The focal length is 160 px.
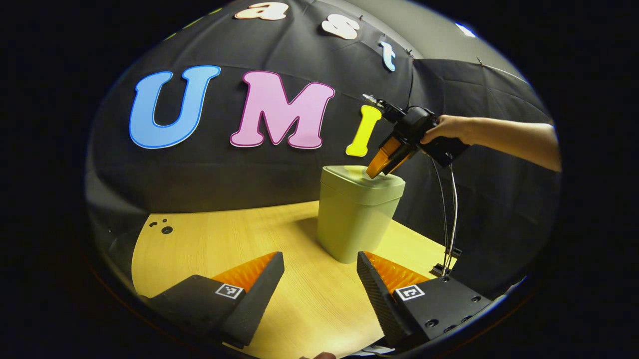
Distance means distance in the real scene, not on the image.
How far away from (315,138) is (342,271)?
537 millimetres

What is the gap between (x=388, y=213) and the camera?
0.417m

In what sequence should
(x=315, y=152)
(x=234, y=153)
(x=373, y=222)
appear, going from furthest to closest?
(x=315, y=152), (x=234, y=153), (x=373, y=222)

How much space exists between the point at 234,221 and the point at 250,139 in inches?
13.85

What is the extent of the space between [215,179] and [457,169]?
1074mm

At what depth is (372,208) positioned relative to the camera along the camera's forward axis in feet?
1.162

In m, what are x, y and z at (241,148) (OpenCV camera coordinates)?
(-0.265, -0.136, 0.477)

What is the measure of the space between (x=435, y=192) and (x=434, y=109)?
66.1cm

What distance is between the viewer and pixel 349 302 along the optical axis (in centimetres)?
28.1

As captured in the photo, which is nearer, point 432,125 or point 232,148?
point 432,125

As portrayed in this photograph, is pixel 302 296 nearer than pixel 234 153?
Yes

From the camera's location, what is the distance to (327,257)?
446 mm

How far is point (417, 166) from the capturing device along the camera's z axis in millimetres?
909

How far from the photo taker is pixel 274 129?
49.8 cm

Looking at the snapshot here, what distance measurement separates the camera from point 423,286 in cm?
6.1

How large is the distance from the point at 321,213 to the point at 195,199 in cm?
48.4

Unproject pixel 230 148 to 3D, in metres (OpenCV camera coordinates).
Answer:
(-0.296, -0.134, 0.456)

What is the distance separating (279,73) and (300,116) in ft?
0.660

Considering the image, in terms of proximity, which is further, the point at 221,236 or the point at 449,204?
the point at 449,204

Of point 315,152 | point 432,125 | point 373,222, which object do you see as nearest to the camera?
point 432,125

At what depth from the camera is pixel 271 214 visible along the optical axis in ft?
2.104

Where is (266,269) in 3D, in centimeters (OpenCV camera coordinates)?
(-4.3, 7.8, 10.5)

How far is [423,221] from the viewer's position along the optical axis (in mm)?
900
